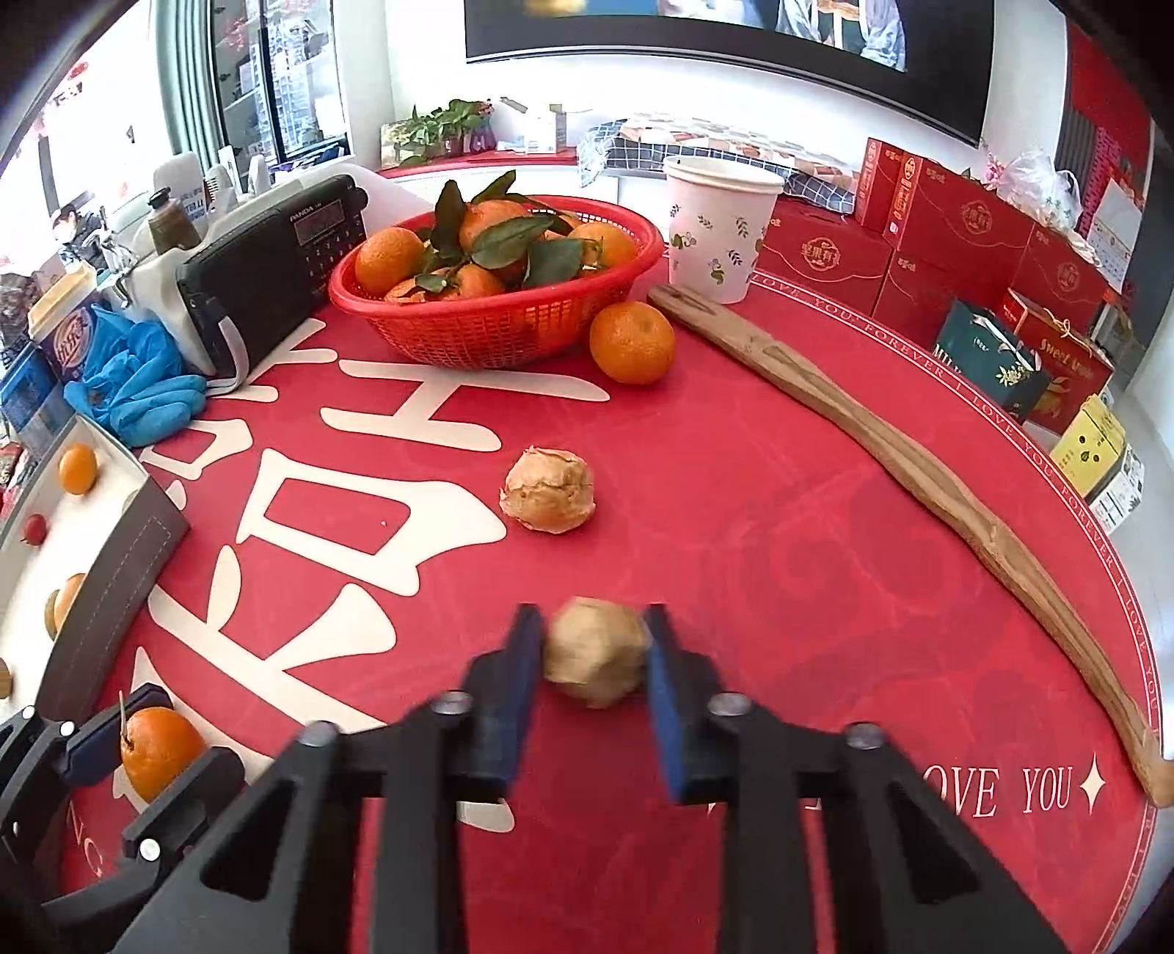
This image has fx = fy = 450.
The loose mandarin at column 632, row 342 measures 4 centimeters across.
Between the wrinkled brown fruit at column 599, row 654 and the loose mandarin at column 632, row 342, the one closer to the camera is the wrinkled brown fruit.
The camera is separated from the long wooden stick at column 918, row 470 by 16 centimeters.
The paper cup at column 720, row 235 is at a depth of 21 centimeters.
